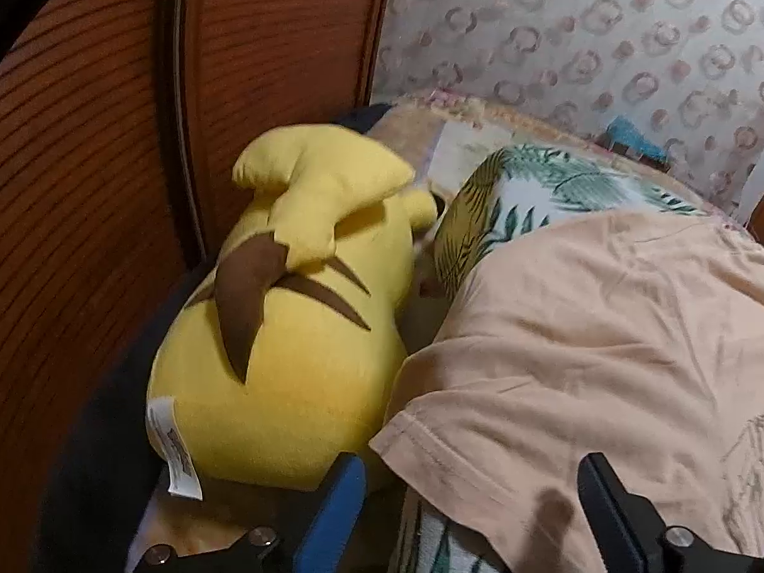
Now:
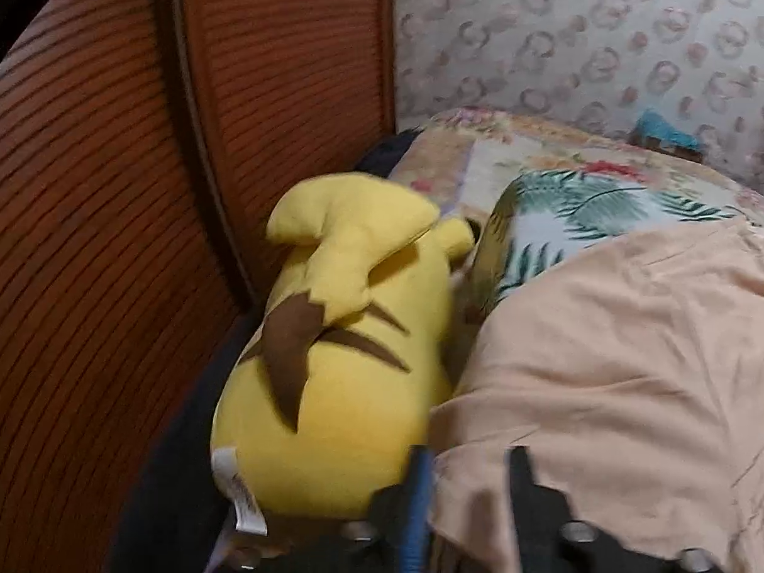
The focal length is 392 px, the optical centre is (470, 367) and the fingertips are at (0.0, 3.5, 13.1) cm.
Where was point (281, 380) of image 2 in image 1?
[234, 322]
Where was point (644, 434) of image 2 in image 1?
[640, 398]
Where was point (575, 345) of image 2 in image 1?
[565, 303]
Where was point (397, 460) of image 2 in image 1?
[350, 423]
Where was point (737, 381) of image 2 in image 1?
[720, 361]
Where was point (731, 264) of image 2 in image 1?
[710, 256]
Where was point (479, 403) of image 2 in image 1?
[467, 348]
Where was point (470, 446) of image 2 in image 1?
[454, 392]
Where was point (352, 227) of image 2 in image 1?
[325, 174]
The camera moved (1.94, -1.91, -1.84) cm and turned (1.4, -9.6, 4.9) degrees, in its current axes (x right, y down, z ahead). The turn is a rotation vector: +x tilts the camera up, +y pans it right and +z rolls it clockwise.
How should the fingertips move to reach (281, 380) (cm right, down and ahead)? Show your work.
Same point in image 1: (234, 322)
Lens distortion: too large to triangulate
Estimated depth ≈ 23.7 cm
Right of the camera ≈ -12.5 cm
Down from the camera ≈ 0.9 cm
Offset = (right, down, depth) - fingertips = (-12.5, 0.9, 23.7) - (0.0, 3.5, 13.1) = (-12.5, -2.6, 10.6) cm
Between the fingers? no
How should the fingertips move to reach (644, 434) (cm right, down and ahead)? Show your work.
Same point in image 1: (640, 398)
Lens distortion: large, but it mostly cancels out here
Corrected for the turn = (640, 398) rotated by (-1.4, 9.6, -4.9) degrees = (728, 392)
Disparity in x = 728 - 644 = 84 px
Pixels from centre = 728 - 470 = 258 px
Depth = (focal length · move right - pixels from centre · move ahead) / disparity = (392 · 1.94 - 258 · (-1.84)) / 84 = (760.48 - (-474.72)) / 84 = 1235.2 / 84 = 14.7 cm
Right of the camera ≈ 7.1 cm
Down from the camera ≈ 2.8 cm
Offset = (right, down, depth) - fingertips = (7.1, 2.8, 14.7) - (0.0, 3.5, 13.1) = (7.1, -0.7, 1.6) cm
Between the fingers? no
